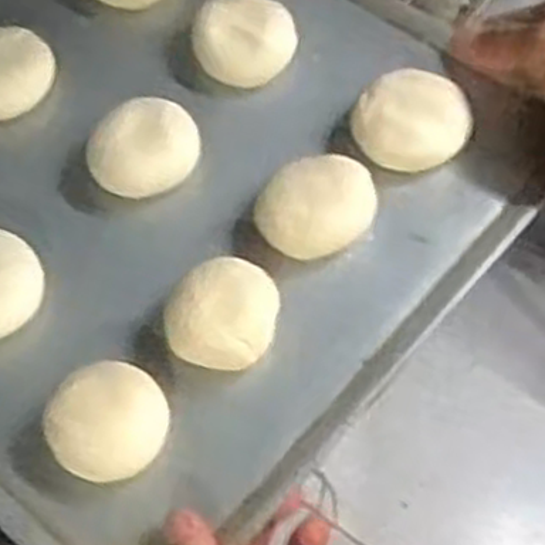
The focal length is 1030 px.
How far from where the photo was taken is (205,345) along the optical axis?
44.3 centimetres

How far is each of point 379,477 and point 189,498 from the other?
37.60 inches

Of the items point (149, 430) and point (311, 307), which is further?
point (311, 307)

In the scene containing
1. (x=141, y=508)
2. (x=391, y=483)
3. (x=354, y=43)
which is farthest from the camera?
(x=391, y=483)

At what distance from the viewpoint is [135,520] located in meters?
0.430

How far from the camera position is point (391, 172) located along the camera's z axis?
0.506m

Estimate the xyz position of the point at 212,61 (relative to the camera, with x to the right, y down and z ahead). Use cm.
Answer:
(-3.1, -10.7, 53.0)

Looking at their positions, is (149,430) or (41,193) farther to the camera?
(41,193)

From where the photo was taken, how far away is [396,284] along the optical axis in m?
0.484

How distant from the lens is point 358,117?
0.511 metres

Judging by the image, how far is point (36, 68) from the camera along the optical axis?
0.522 m

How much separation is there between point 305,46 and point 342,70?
24 millimetres

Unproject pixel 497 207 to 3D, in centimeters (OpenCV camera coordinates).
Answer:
(10.3, -3.0, 49.9)

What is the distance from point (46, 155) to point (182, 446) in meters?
0.169

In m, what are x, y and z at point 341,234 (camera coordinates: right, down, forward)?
(0.030, -0.017, 0.474)

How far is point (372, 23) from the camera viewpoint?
1.806 ft

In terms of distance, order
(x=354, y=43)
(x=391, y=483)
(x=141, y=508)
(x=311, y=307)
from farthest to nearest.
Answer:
1. (x=391, y=483)
2. (x=354, y=43)
3. (x=311, y=307)
4. (x=141, y=508)

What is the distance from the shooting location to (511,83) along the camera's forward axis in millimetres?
531

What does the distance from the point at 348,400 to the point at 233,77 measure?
0.579ft

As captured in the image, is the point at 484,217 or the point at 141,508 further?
the point at 484,217

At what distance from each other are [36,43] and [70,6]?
0.042 metres

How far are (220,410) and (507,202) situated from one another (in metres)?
0.166

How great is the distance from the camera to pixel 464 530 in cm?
134.4
